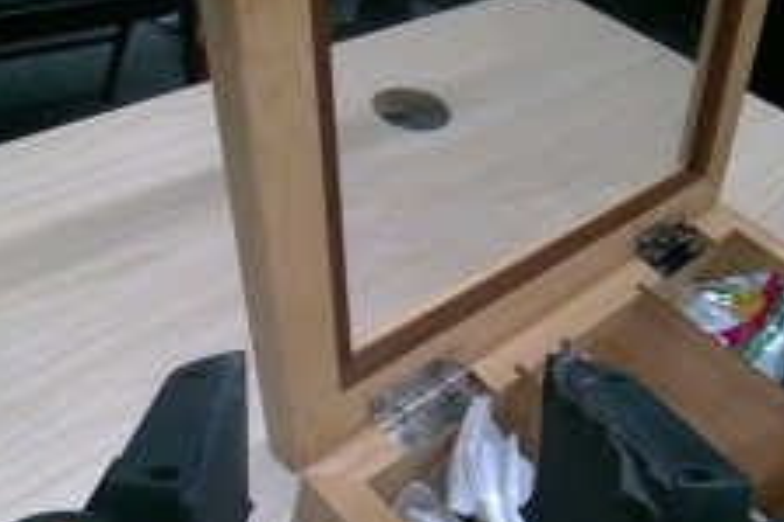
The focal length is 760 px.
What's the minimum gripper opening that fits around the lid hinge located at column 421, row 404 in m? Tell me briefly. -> roughly 0.018 meters
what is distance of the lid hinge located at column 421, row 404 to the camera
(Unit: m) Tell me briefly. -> About 0.223 meters from the camera.
